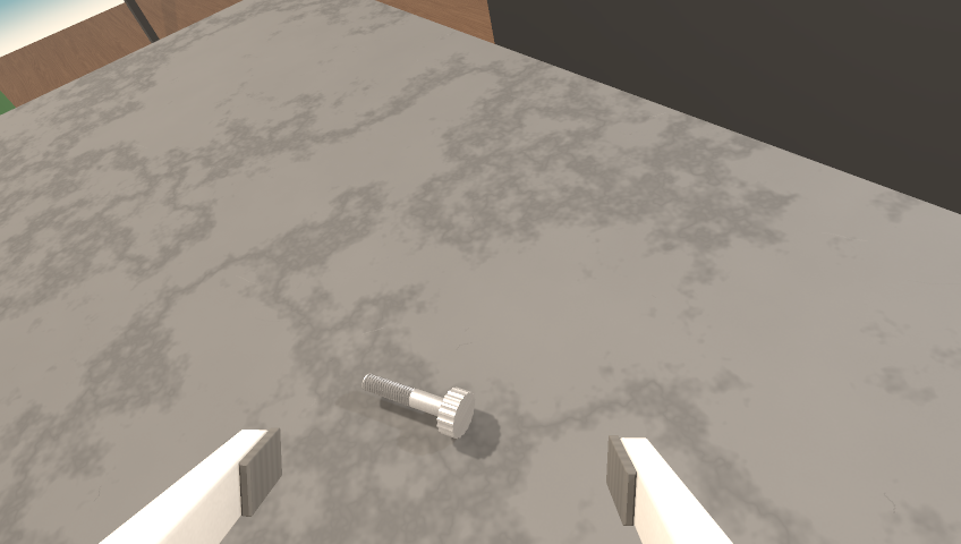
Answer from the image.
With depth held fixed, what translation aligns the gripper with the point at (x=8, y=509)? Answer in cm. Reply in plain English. Lining up the fingers on the point at (x=8, y=509) means moving them 20.3 cm left and 8.1 cm down.
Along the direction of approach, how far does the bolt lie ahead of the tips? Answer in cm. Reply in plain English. The along-axis distance from the fingertips to the bolt works out to 8.8 cm.
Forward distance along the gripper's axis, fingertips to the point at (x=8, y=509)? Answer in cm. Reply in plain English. The gripper's remaining advance to be level with the point at (x=8, y=509) is 10.5 cm.
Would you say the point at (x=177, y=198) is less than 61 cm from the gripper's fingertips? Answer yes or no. Yes
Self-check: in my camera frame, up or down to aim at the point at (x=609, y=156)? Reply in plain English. For pointing at the point at (x=609, y=156), the required shift in the wrist image is up.
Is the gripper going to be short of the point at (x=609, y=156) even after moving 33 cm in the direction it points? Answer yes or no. No
